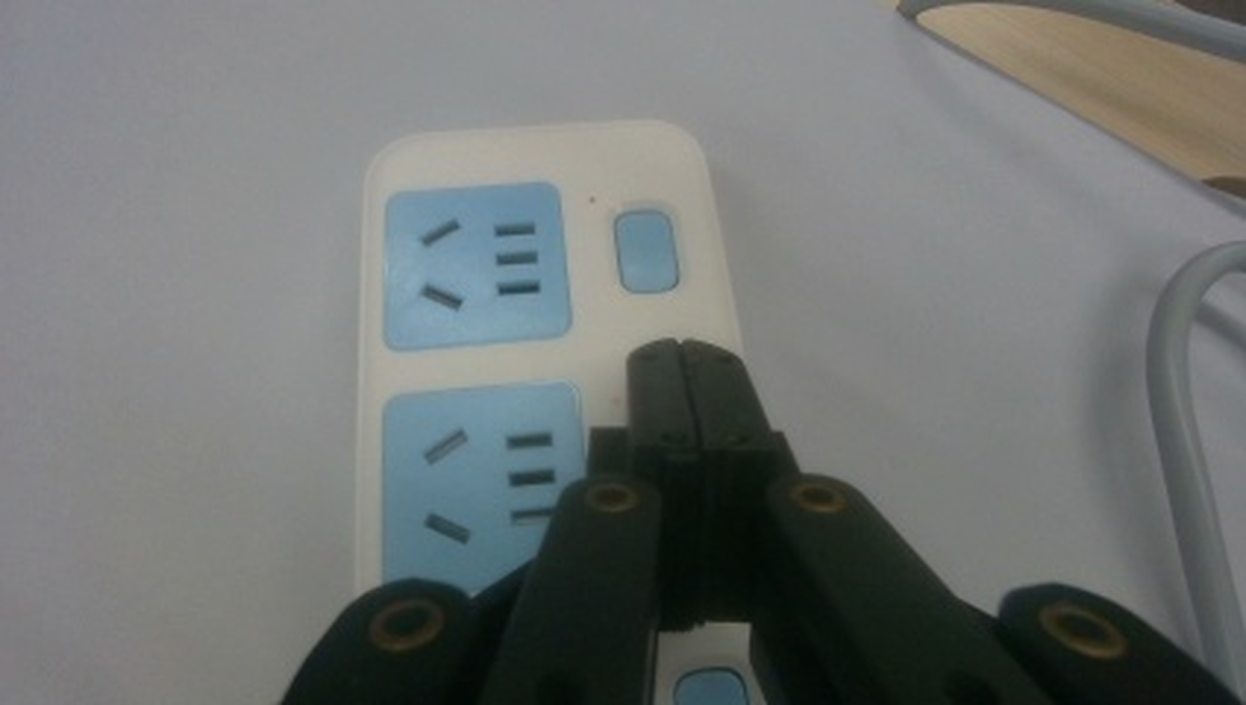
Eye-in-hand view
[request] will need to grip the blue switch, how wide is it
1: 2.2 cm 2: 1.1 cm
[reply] 2
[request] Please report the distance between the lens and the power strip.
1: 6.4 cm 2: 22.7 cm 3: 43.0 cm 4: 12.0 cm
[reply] 4
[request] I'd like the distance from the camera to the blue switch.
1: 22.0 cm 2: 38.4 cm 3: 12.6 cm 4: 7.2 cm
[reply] 3
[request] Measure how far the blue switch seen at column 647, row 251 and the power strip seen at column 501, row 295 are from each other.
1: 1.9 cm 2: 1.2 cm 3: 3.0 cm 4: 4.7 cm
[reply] 3
